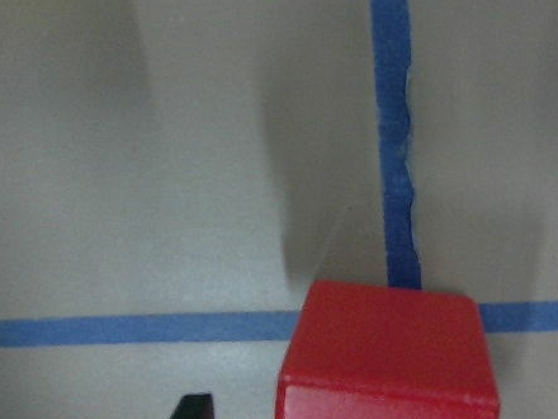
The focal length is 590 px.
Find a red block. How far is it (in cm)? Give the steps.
Position in the image: (389, 394)
Edge pixels: (278, 387), (496, 387)
Apparent size = 496 - 278 = 218 px
True size ≈ 4.9 cm
Depth = focal length · true size / apparent size = 590 · 4.9 / 218 = 13.3 cm
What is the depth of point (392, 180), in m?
0.165
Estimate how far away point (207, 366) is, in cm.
18.9
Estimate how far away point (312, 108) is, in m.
0.161
